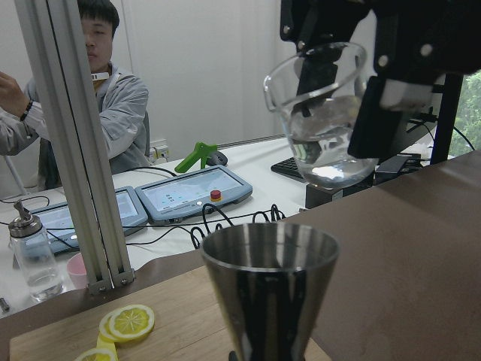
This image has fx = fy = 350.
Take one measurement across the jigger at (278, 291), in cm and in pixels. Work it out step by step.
Real size ≈ 3.1 cm
Endpoints: (216, 291), (325, 291)
Apparent size = 325 - 216 = 109 px
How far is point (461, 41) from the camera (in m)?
0.139
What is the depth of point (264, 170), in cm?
120.4
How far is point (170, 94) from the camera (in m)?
2.539
